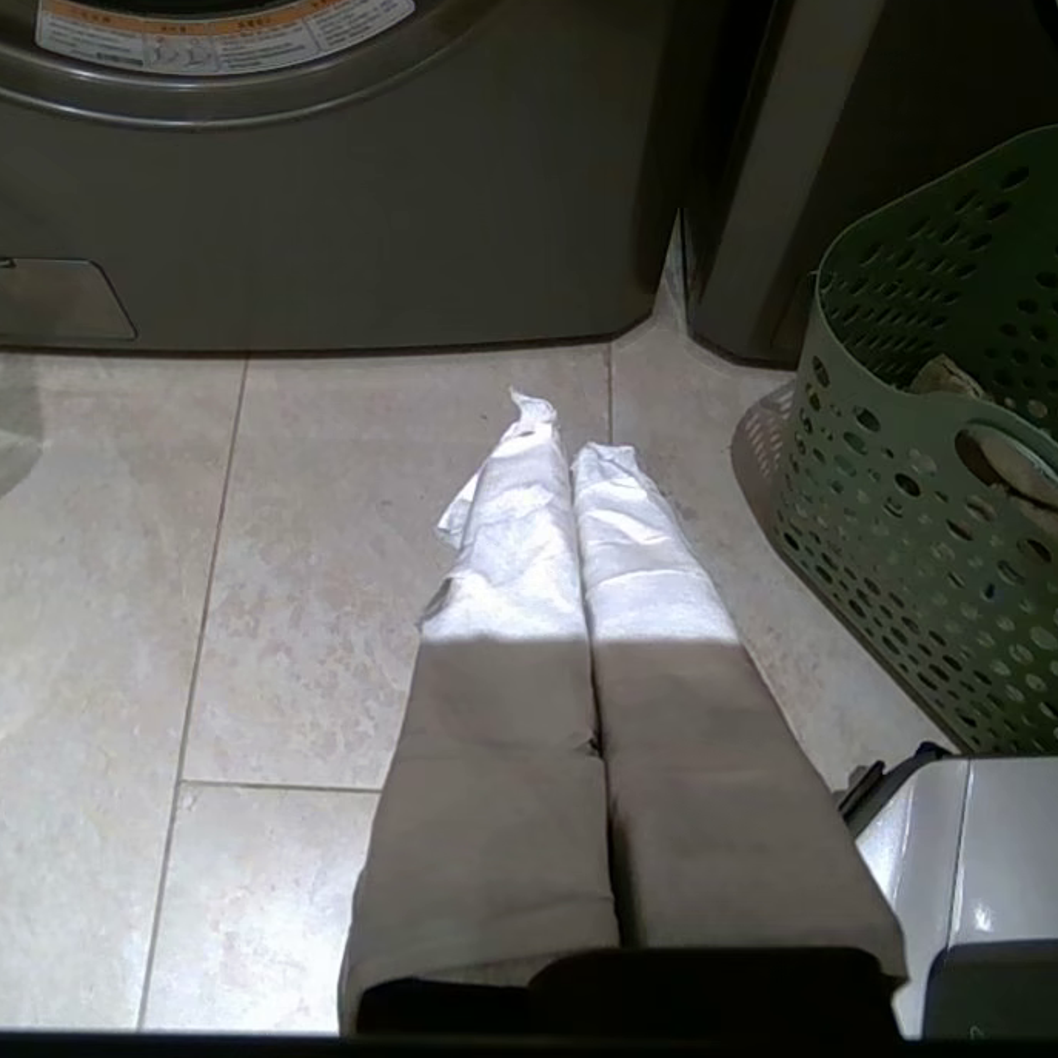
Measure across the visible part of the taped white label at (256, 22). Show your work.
Real size ≈ 23.2 cm
Edges: (39, 45), (413, 7)
Size in the image = √((413 - 39)² + (45 - 7)²) = 376 px
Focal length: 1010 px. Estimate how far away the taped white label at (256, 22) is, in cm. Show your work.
Distance from the camera = focal length × real size / size in the image = 1010 × 23.2 / 376 = 62.3 cm
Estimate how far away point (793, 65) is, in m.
0.63
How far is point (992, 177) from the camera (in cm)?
62.9
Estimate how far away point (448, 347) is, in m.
0.92
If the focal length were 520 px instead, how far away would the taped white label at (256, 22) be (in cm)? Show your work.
Distance from the camera = focal length × real size / size in the image = 520 × 23.2 / 376 = 32.1 cm
